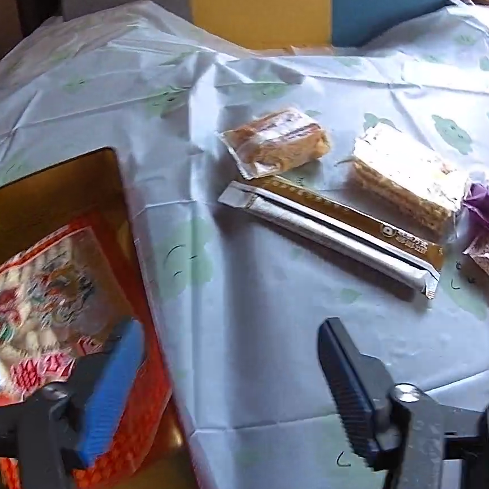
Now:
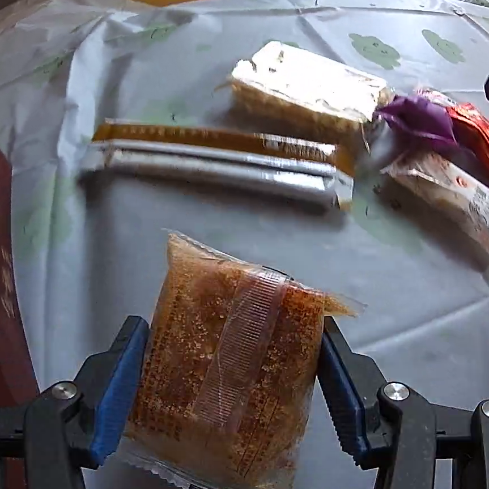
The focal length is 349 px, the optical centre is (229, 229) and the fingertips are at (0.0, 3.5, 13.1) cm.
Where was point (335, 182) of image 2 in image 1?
[427, 274]
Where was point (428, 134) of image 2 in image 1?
out of view
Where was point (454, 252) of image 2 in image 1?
out of view
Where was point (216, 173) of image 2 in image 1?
[347, 243]
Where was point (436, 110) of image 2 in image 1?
out of view
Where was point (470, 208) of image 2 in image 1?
out of view
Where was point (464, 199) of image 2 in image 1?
out of view
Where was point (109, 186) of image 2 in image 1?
[247, 235]
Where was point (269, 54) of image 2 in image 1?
[383, 139]
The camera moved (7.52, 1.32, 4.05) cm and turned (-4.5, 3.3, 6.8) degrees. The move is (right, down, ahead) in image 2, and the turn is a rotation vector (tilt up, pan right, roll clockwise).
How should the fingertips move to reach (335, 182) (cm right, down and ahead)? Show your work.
Match in image 1: (427, 274)
Lens distortion: too large to triangulate
Estimated depth ≈ 18.1 cm
Right of the camera ≈ 5.7 cm
Down from the camera ≈ -2.5 cm
Offset = (right, down, depth) - fingertips = (5.7, -2.5, 18.1) - (0.0, 3.5, 13.1) = (5.7, -6.0, 5.0) cm
Would the fingertips close on that exact spot? no
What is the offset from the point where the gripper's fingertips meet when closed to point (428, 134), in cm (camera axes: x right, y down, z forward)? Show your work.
Match in image 1: out of view, so can't triangulate
Estimated depth ≈ 18.1 cm
Right of the camera ≈ 12.1 cm
Down from the camera ≈ -5.8 cm
Offset = (right, down, depth) - fingertips = (12.1, -5.8, 18.1) - (0.0, 3.5, 13.1) = (12.1, -9.3, 5.0) cm
Would the fingertips close on that exact spot? no
